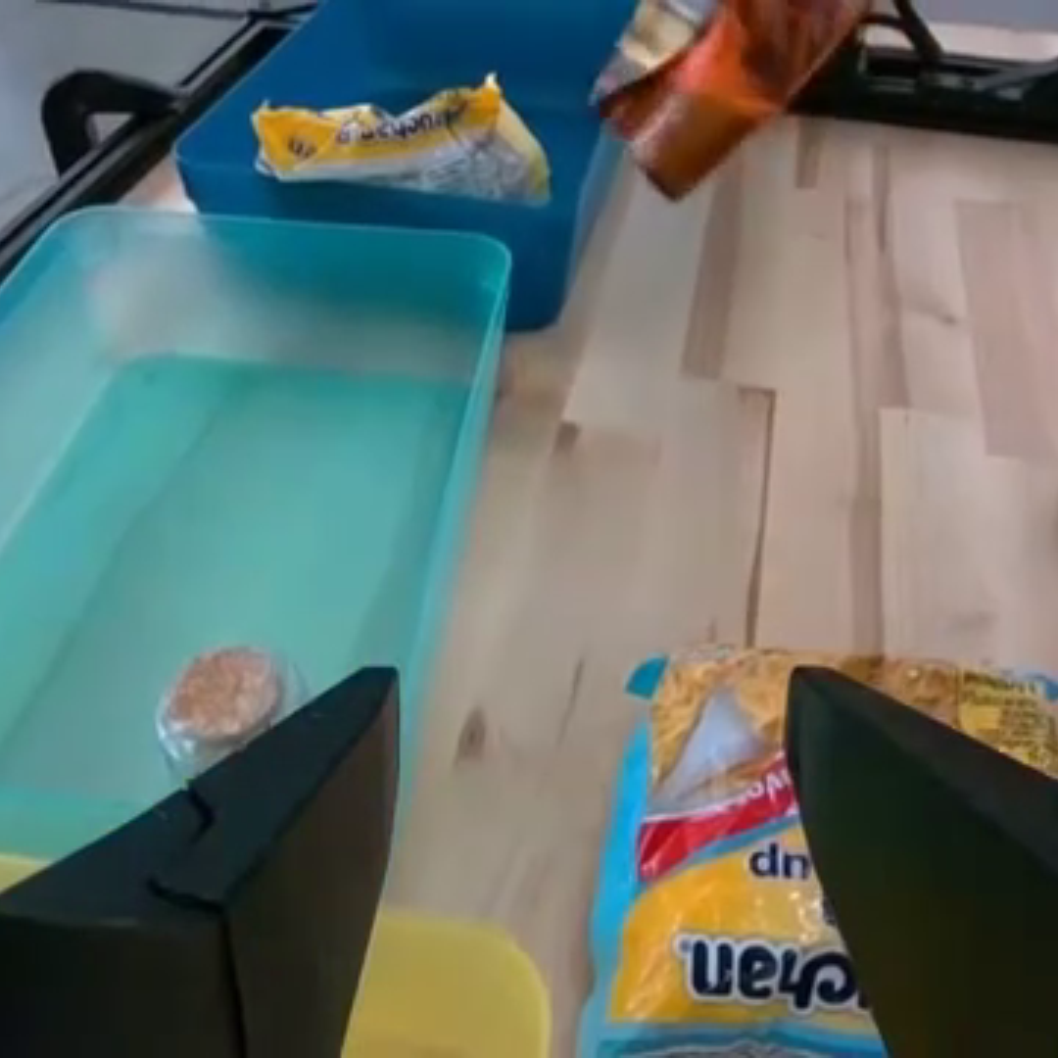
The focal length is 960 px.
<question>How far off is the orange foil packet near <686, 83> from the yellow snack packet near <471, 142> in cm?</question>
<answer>16.8</answer>
